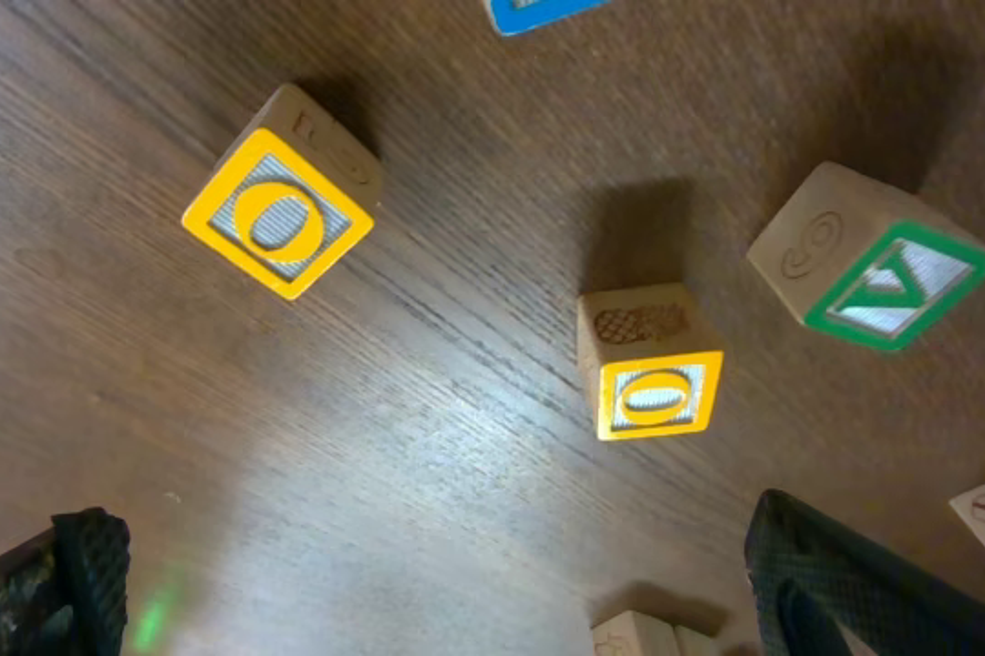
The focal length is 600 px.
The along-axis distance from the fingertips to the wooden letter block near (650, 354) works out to 0.059 meters.
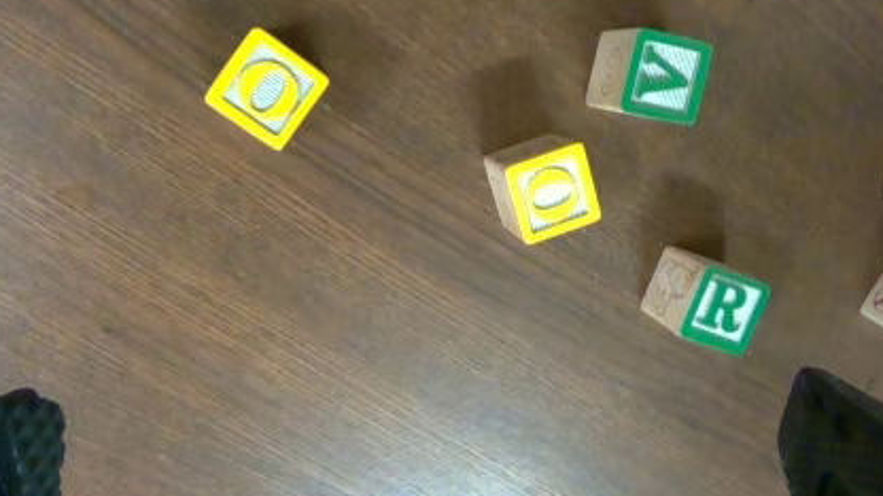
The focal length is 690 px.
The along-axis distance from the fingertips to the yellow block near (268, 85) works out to 0.148 meters.
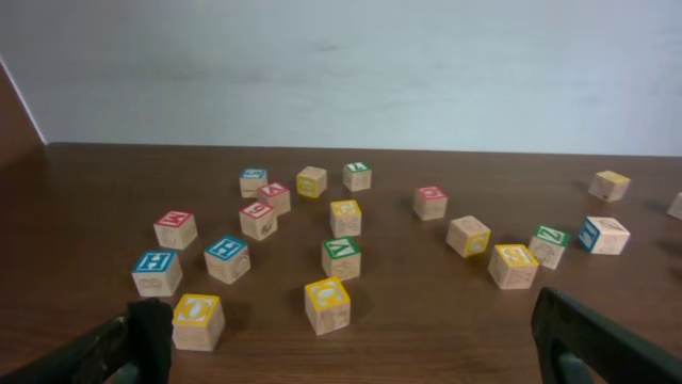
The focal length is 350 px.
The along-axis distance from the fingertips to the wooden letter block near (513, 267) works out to 0.188 meters.
